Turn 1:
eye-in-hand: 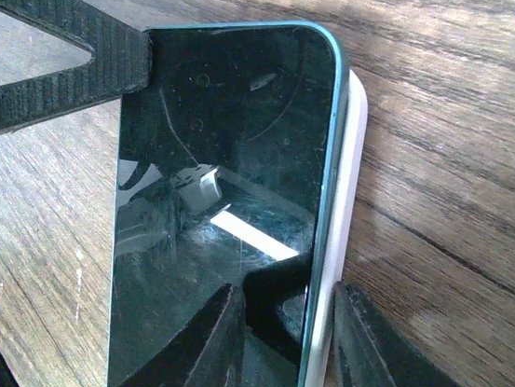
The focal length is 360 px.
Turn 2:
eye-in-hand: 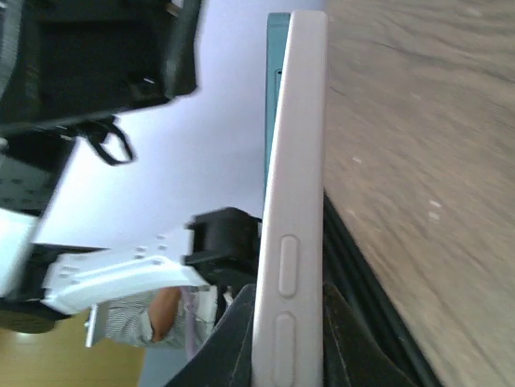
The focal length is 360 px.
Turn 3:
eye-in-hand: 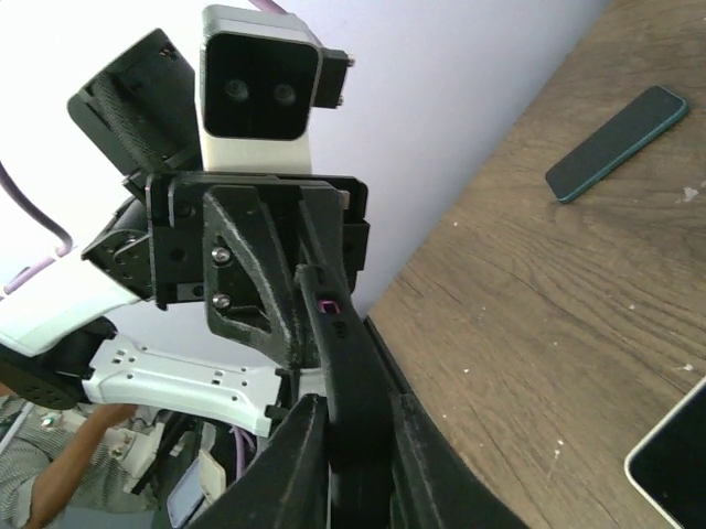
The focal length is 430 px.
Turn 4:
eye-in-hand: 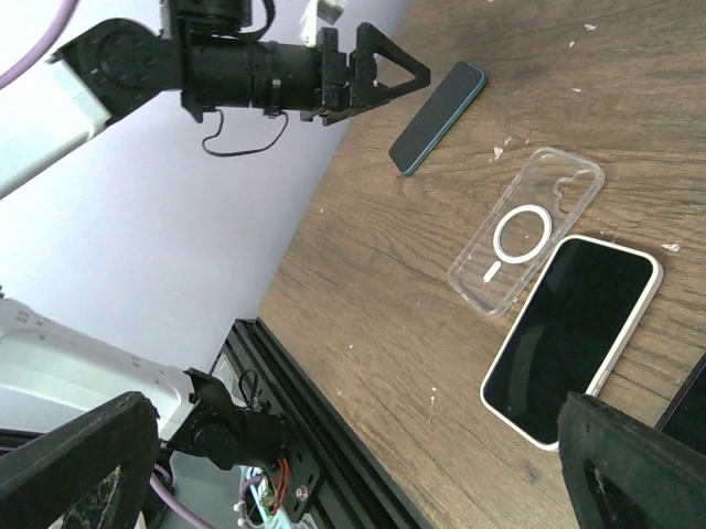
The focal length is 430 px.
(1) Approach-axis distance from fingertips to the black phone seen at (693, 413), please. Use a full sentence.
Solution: Moving straight along its axis, the tool tip reaches the level of the black phone seen at (693, 413) after 11.2 centimeters.
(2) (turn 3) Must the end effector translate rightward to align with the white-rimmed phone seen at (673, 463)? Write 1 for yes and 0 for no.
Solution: 1
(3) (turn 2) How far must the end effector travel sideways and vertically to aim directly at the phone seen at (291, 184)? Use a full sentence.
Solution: For a straight-on approach to the phone seen at (291, 184), shift the end effector 0.0 centimeters right and 3.7 centimeters up.
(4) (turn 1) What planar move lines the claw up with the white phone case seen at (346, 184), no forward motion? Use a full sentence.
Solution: The horizontal and vertical correction to target the white phone case seen at (346, 184) is 1.4 centimeters right and 3.1 centimeters up.
